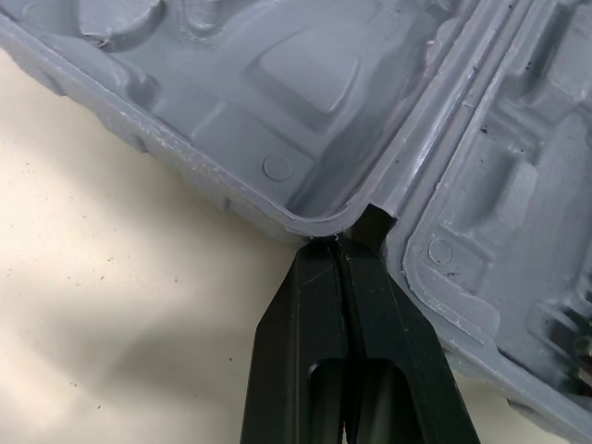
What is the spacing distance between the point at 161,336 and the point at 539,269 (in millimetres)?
110

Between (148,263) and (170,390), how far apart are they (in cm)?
3.2

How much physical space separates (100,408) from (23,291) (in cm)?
3.3

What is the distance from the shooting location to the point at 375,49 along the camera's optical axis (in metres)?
0.118

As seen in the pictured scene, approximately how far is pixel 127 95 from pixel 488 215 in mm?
103

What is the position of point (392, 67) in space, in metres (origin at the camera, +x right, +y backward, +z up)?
(0.031, -0.116, 0.050)

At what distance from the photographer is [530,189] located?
11.3cm

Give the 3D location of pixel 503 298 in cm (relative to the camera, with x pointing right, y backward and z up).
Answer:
(6.0, -10.3, -2.2)

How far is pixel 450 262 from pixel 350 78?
0.063 meters

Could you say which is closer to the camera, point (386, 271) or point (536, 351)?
point (386, 271)

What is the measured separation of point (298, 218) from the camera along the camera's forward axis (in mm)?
83

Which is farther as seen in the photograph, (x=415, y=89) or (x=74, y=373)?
(x=415, y=89)

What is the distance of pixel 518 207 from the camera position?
4.37 inches

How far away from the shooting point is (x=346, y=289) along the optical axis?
2.84 inches

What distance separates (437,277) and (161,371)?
0.069 metres

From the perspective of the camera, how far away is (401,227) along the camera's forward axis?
8.5 cm

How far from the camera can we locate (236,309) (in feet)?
0.305

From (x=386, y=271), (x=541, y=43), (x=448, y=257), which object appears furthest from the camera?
(x=541, y=43)

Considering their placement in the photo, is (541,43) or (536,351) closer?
(536,351)

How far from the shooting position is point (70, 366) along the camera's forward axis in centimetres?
8.3

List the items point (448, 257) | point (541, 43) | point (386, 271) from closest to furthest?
point (386, 271) → point (448, 257) → point (541, 43)

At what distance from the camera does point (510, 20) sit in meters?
0.117

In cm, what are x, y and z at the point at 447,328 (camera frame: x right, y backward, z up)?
(3.2, -7.7, -2.3)
